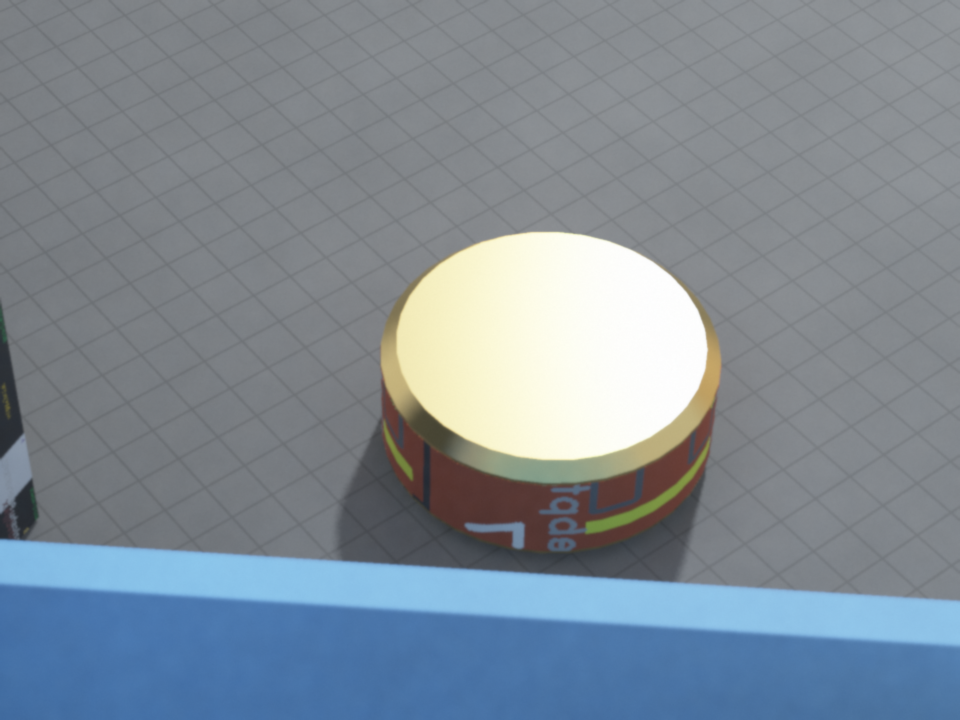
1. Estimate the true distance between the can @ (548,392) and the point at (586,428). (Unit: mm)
approx 15 millimeters
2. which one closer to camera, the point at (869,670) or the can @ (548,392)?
The point at (869,670) is the nearer one.
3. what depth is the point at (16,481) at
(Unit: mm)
It's roughly 609 millimeters from the lens.
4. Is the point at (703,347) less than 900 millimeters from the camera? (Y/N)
Y.
